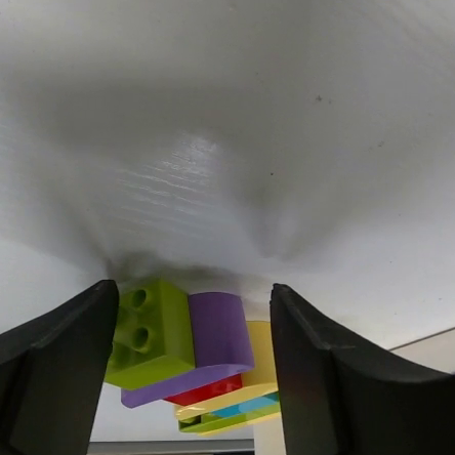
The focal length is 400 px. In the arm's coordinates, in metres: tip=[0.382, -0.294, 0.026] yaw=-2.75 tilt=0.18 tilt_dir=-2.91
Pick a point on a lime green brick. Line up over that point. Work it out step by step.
Lime green brick: pixel (154, 340)
Spot straight below the gripper: (185, 269)
Gap right in the picture ≈ -0.014 m
Gap up in the picture ≈ -0.005 m
Picture right, in the arm's axes = (cos(yaw), sin(yaw)) = (cos(-2.75), sin(-2.75)) = (-0.924, -0.382)
Picture up, in the arm's axes = (-sin(yaw), cos(yaw)) = (0.382, -0.924)
Move = gap right × picture right + gap up × picture up = -0.014 × (-0.924, -0.382) + (-0.005) × (0.382, -0.924) = (0.011, 0.010) m
Target = tip + move = (0.382, -0.294) + (0.011, 0.010) = (0.393, -0.284) m
Length of the move = √(0.011² + 0.010²) = 0.015 m
Lined up before moving (within 0.02 m)? 0.015 < 0.02, so yes
